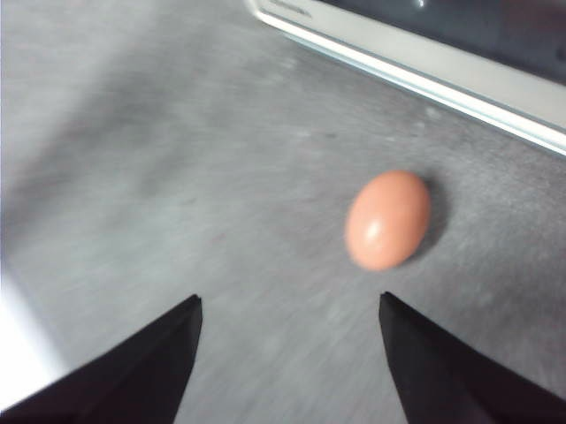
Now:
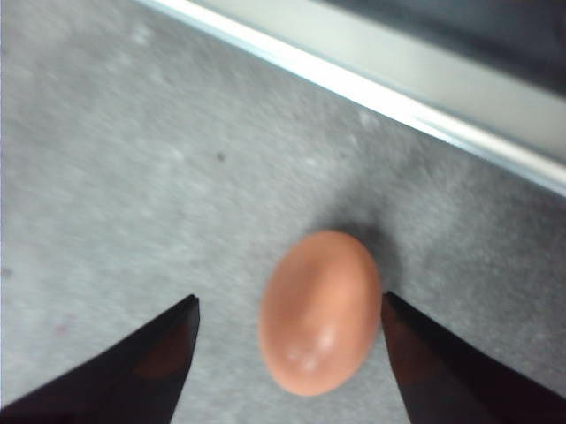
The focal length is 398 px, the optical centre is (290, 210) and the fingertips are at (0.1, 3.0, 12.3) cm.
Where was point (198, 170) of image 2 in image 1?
[317, 144]
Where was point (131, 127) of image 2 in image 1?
[277, 117]
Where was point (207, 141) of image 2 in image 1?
[324, 126]
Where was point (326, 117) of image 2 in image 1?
[405, 111]
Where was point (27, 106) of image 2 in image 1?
[215, 104]
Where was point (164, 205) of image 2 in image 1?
[292, 164]
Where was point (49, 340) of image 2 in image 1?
[211, 243]
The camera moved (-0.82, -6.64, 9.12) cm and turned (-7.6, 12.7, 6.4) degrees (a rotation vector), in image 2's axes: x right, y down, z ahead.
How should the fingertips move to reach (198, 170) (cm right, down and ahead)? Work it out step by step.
Match in image 1: (317, 144)
Lens distortion: small
Corrected for the turn = (317, 144) rotated by (7.6, -12.7, -6.4) degrees = (217, 89)
Disparity in y = 89 − 170 = -81 px
Pixels from centre = 89 − 210 = -121 px
Depth = (focal length × move down − pixels from centre × move ahead) / disparity = (398 × (-6.64) − (-121) × 9.12) / (-81) = (-2642.72 − (-1103.52)) / (-81) = -1539.2 / (-81) = 19.0 cm
Right of the camera = (x − centre x) × depth / focal length = (198 − 290) × 19.0 / 398 = -4.4 cm
Down from the camera = (y − centre y) × depth / focal length = (170 − 210) × 19.0 / 398 = -1.9 cm
From the fingertips = (right, down, depth) − fingertips = (-4.4, -1.9, 19.0) − (0.1, 3.0, 12.3) = (-4.5, -4.9, 6.7) cm
If I closed now, would that point be between the fingertips? no
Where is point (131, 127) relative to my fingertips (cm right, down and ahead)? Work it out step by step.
Match in image 1: (277, 117)
Lens distortion: small
Corrected for the turn = (277, 117) rotated by (7.6, -12.7, -6.4) degrees = (170, 62)
Disparity in y = 62 − 127 = -65 px
Pixels from centre = 62 − 210 = -148 px
Depth = (focal length × move down − pixels from centre × move ahead) / disparity = (398 × (-6.64) − (-148) × 9.12) / (-65) = (-2642.72 − (-1349.76)) / (-65) = -1292.96 / (-65) = 19.9 cm
Right of the camera = (x − centre x) × depth / focal length = (131 − 290) × 19.9 / 398 = -8.0 cm
Down from the camera = (y − centre y) × depth / focal length = (127 − 210) × 19.9 / 398 = -4.1 cm
From the fingertips = (right, down, depth) − fingertips = (-8.0, -4.1, 19.9) − (0.1, 3.0, 12.3) = (-8.1, -7.1, 7.6) cm
If I closed now, would that point be between the fingertips? no
